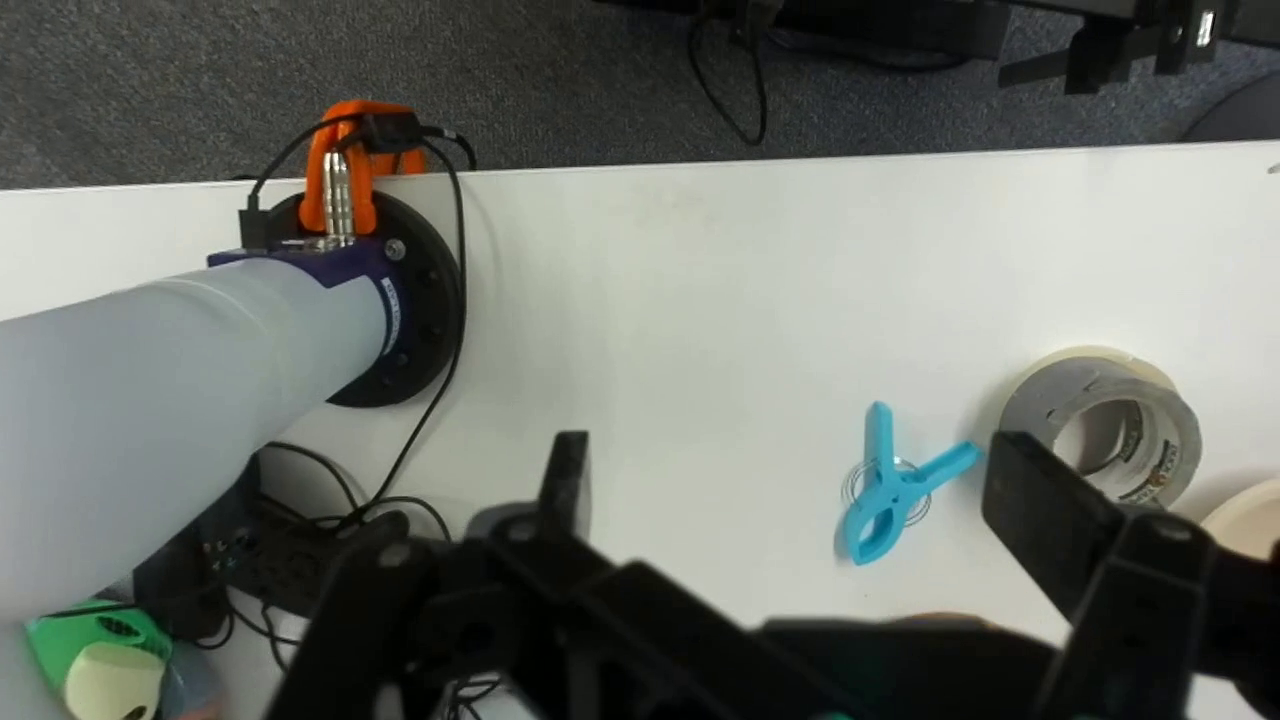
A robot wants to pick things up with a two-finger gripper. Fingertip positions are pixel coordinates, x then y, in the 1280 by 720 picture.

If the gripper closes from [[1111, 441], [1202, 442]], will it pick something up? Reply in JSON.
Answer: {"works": true}

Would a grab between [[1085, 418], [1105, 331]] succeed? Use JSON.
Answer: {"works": true}

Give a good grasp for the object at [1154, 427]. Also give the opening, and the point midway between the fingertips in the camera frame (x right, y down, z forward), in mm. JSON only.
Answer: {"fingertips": [[1111, 422], [1183, 368]], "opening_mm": 54, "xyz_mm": [327, 22, 477]}

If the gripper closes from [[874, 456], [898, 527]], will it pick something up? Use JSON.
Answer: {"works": false, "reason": "too_narrow"}

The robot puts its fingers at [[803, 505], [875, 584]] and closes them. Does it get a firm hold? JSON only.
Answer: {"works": false, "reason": "slips"}

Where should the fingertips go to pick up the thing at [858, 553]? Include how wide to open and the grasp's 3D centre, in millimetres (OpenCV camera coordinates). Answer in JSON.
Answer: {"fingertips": [[852, 472], [920, 513]], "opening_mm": 62, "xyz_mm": [182, 98, 550]}

